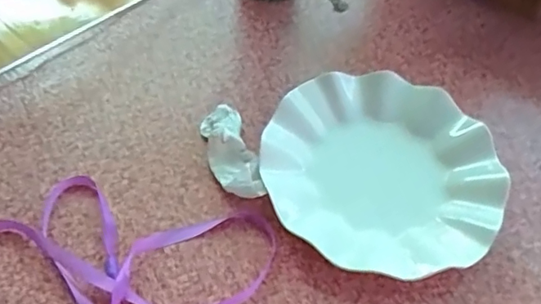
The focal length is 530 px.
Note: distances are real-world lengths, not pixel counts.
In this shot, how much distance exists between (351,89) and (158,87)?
0.551ft

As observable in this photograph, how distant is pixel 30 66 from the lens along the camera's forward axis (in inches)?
18.97

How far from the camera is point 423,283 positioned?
37.5 centimetres

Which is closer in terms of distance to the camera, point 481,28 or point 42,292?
point 42,292

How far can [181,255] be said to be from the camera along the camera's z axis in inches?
14.85

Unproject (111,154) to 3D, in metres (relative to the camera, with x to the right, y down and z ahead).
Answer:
(-0.128, 0.002, 0.427)

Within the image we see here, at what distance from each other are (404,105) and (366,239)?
133 millimetres

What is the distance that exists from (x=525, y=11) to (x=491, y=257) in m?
0.28

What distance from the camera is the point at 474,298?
1.216ft

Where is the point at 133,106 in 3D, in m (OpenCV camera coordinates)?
(-0.117, -0.039, 0.456)

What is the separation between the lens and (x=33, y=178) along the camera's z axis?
1.341ft

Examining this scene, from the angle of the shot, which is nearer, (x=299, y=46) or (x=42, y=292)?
(x=42, y=292)

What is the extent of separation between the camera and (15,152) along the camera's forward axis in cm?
42.2

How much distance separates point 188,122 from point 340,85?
0.437 ft

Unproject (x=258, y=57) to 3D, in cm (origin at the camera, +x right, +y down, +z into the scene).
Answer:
(-1.1, -8.8, 49.2)

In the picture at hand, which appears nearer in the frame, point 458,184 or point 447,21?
point 458,184

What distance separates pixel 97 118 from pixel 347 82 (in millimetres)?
215

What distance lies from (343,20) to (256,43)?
9.8cm

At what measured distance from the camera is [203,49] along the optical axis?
0.50 metres

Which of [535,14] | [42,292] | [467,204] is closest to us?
[42,292]

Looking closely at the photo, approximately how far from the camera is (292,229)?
14.67 inches

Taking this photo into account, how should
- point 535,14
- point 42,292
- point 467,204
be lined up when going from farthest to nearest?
point 535,14, point 467,204, point 42,292

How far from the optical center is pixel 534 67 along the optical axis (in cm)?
50.8
